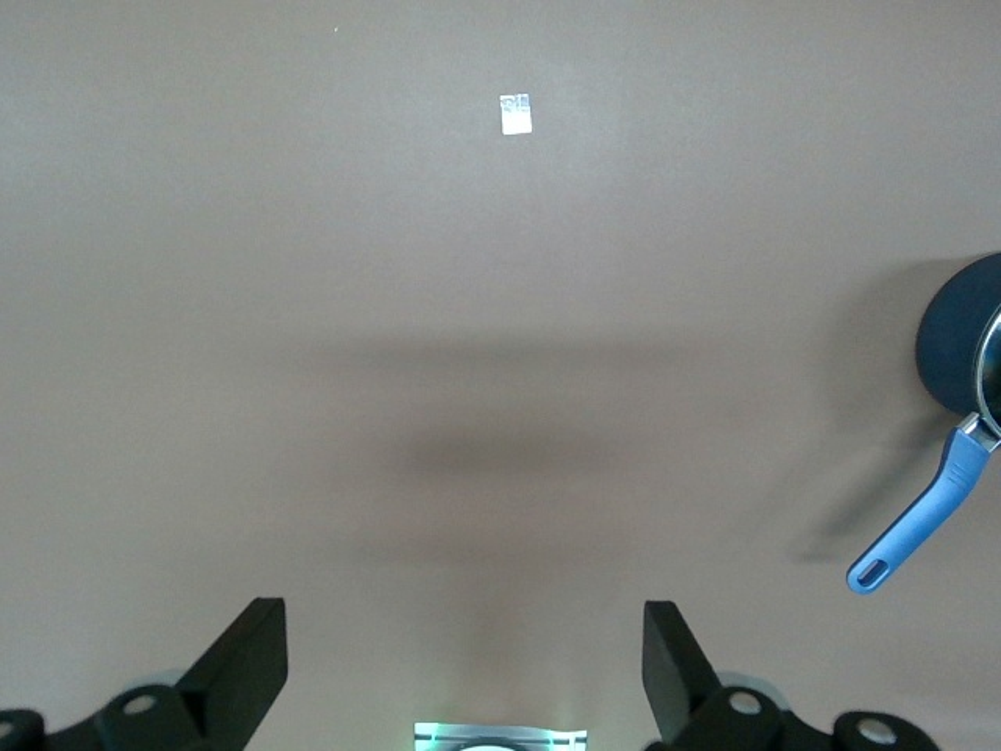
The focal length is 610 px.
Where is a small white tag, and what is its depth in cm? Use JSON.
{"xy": [516, 113], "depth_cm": 50.9}
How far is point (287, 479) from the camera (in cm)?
60.7
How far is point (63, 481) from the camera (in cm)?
61.4
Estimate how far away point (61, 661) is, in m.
0.676
